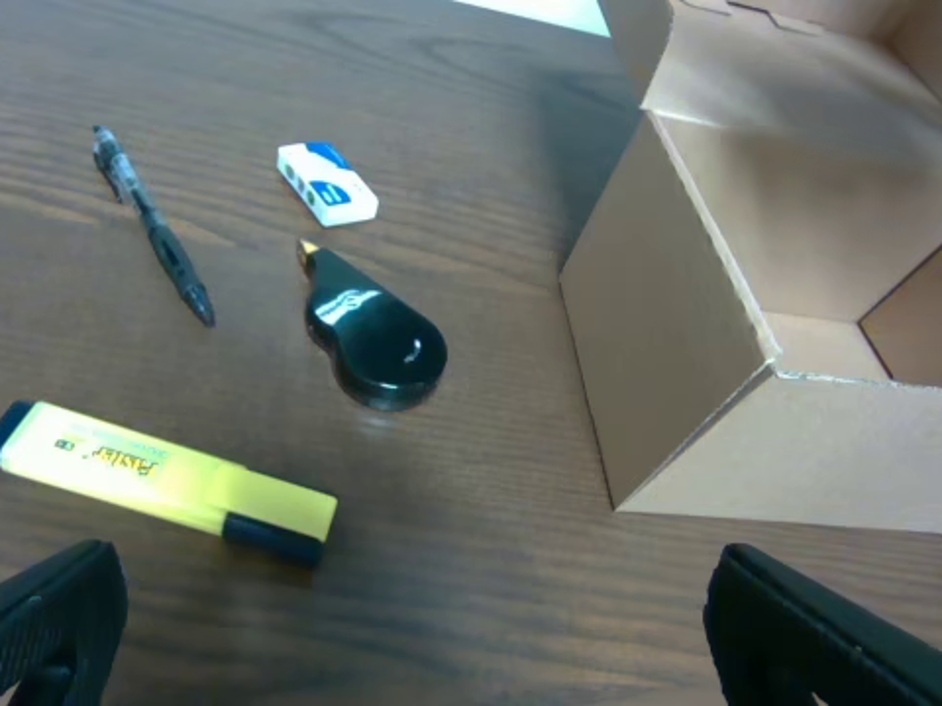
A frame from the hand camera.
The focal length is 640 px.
the eraser at 334,193 left/right of gripper = left
the eraser at 334,193 camera distance = 31 centimeters
end effector tip to the highlighter at 50,444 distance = 16 centimeters
camera depth of the pen at 112,159 = 31 centimeters
the pen at 112,159 L-R distance from jaws = 14 centimeters left
